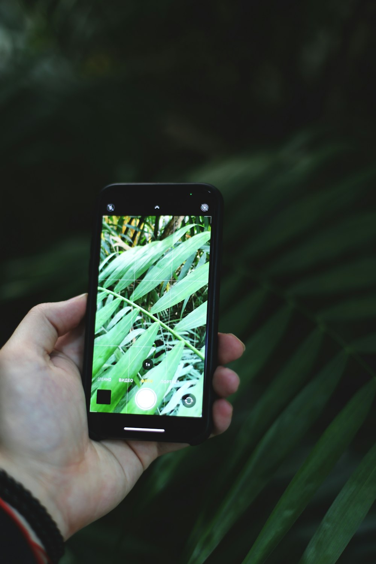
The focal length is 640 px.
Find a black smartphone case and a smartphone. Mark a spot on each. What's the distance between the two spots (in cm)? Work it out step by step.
Black smartphone case: at (211, 322), depth ≈ 36.3 cm
Smartphone: at (153, 312), depth ≈ 36.3 cm
Offset across the image ≈ 3.4 cm
Depth offset = 36.3 - 36.3 = 0.0 cm
Distance = sqrt(offset across the image^2 + depth offset^2) = sqrt(3.4^2 + 0.0^2) = 3.4 cm
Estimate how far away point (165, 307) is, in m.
0.36
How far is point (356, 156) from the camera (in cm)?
43.9
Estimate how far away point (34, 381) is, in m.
0.34
